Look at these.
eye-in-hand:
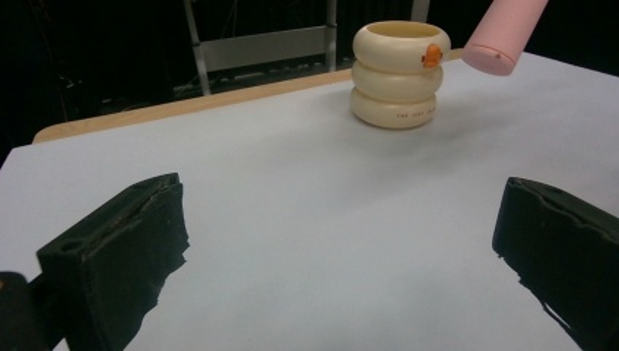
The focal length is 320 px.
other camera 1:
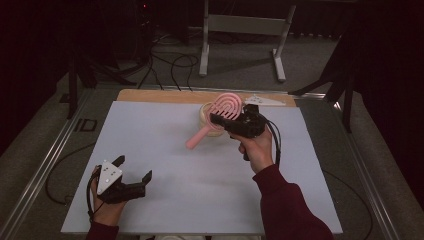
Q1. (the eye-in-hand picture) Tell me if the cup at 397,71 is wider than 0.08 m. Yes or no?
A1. Yes.

